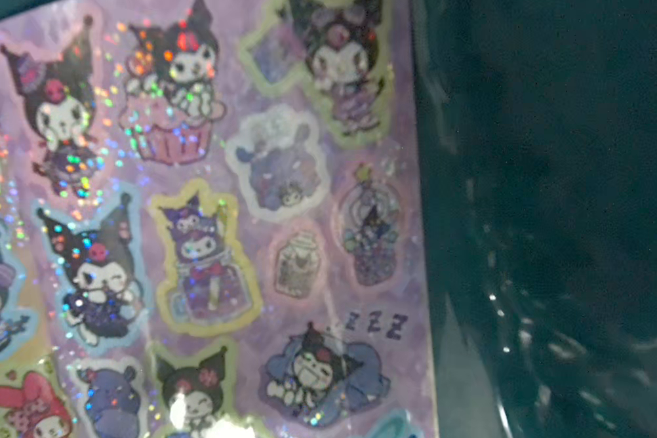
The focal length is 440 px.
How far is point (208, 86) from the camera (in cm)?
8.3
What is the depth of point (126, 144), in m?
0.085
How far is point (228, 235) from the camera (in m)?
0.090
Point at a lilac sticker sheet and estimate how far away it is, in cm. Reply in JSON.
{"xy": [205, 95], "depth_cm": 8.3}
